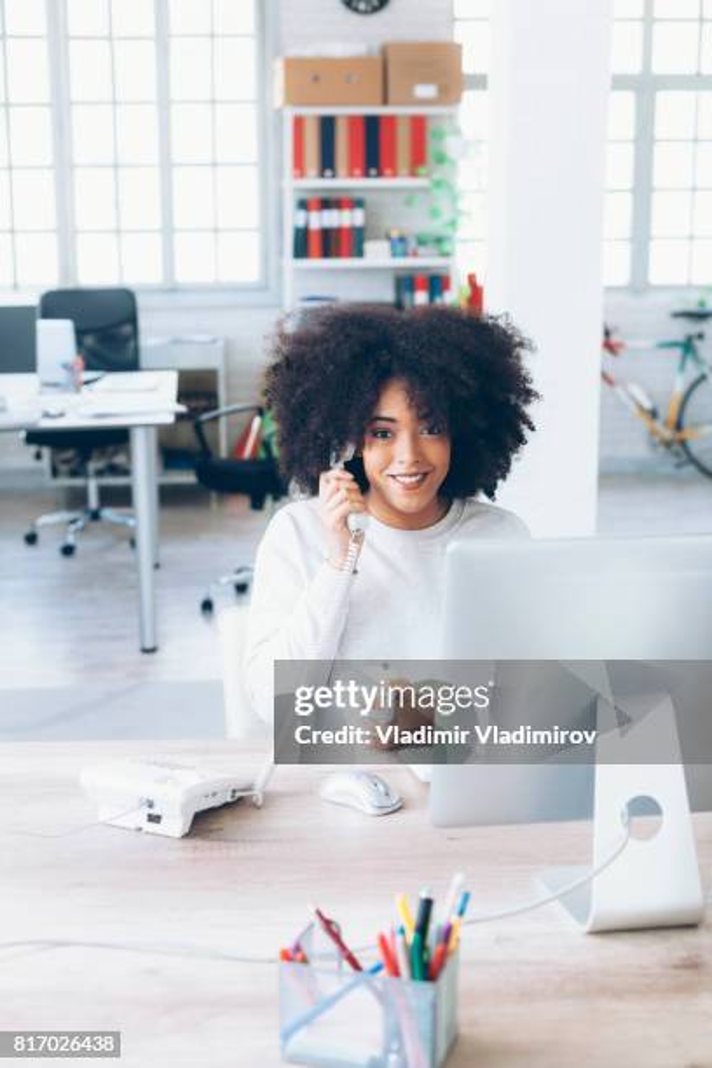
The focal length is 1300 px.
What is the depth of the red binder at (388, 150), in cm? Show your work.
Edge pixels: (388, 115), (387, 178)
True span ≈ 32.2 cm
Span in the image = √((388 − 387)² + (178 − 115)²) = 63 px
Depth = focal length × true span / span in the image = 1300 × 32.2 / 63 = 664.4 cm
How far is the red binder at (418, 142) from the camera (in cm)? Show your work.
Edge pixels: (418, 116), (418, 176)
True span ≈ 31.3 cm
Span in the image = 176 − 116 = 60 px
Depth = focal length × true span / span in the image = 1300 × 31.3 / 60 = 678.2 cm
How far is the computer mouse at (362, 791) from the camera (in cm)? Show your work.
Edge pixels: (325, 779), (403, 805)
True span ≈ 9.8 cm
Span in the image = √((403 − 325)² + (805 − 779)²) = 82 px
Depth = focal length × true span / span in the image = 1300 × 9.8 / 82 = 155.4 cm
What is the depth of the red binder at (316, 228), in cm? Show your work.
Edge pixels: (315, 197), (315, 260)
True span ≈ 33.0 cm
Span in the image = 260 − 197 = 63 px
Depth = focal length × true span / span in the image = 1300 × 33.0 / 63 = 681.0 cm
